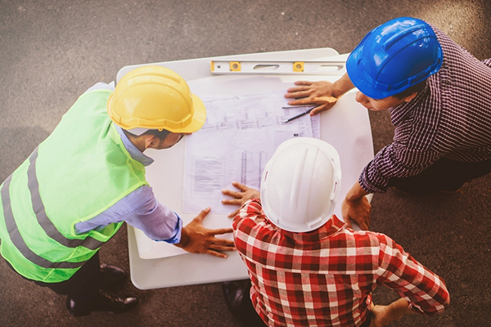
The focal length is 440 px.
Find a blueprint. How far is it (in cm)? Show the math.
Pixel: (238, 145)
Edge pixels: (182, 197), (286, 102)
Size in pixels = √((286 − 182)² + (197 − 102)²) = 141 px
True size ≈ 48.9 cm
Depth = focal length × true size / size in pixels = 440 × 48.9 / 141 = 152.6 cm
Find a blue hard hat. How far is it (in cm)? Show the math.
Pixel: (394, 57)
Edge pixels: (351, 80), (435, 36)
Size in pixels = √((435 − 351)² + (80 − 36)²) = 95 px
True size ≈ 27.6 cm
Depth = focal length × true size / size in pixels = 440 × 27.6 / 95 = 127.8 cm
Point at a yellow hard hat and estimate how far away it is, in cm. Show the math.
Pixel: (155, 102)
Edge pixels: (111, 94), (205, 111)
Size in pixels = √((205 − 111)² + (111 − 94)²) = 96 px
True size ≈ 26.7 cm
Depth = focal length × true size / size in pixels = 440 × 26.7 / 96 = 122.4 cm
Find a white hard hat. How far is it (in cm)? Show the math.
Pixel: (301, 184)
Edge pixels: (287, 230), (315, 138)
Size in pixels = √((315 − 287)² + (230 − 138)²) = 96 px
True size ≈ 26.4 cm
Depth = focal length × true size / size in pixels = 440 × 26.4 / 96 = 121.0 cm
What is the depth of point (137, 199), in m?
1.27
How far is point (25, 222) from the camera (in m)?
1.35
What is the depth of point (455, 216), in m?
2.27
